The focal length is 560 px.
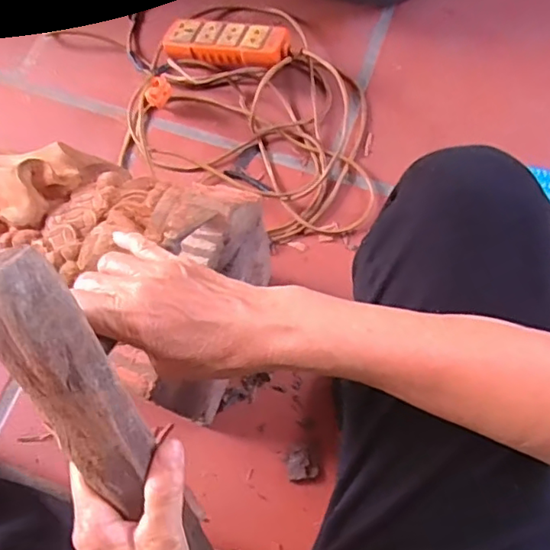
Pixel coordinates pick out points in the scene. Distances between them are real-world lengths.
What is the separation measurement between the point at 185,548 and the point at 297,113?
64.5cm

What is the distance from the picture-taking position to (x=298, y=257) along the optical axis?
2.501 ft

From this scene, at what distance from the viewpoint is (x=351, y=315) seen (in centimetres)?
33.0

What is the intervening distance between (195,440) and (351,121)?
49.5cm

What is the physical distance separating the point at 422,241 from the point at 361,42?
1.971ft

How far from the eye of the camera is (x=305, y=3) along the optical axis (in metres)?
0.885

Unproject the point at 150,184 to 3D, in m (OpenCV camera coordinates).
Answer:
(-0.115, -0.084, 0.521)

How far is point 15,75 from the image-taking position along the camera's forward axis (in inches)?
34.88

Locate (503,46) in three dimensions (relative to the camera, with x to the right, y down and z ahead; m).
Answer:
(0.341, -0.340, 0.836)

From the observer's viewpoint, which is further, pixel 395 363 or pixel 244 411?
pixel 244 411

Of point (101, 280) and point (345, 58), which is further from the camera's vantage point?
point (345, 58)

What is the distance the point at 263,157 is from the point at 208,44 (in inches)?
7.15

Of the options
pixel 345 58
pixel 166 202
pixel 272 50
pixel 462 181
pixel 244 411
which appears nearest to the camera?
pixel 462 181

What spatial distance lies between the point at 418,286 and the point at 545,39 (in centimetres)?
65.7

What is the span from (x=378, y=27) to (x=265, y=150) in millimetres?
275

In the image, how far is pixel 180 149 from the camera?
0.828 meters

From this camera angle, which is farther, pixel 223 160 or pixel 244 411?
pixel 223 160

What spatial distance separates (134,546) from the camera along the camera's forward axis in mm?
333

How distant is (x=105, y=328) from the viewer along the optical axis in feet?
1.065

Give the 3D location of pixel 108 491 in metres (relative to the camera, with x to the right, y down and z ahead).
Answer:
(-0.101, 0.131, 0.339)

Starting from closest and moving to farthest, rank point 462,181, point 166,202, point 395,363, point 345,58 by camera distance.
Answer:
point 395,363
point 462,181
point 166,202
point 345,58

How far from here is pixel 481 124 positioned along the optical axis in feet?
2.670

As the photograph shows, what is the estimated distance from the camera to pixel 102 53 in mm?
886
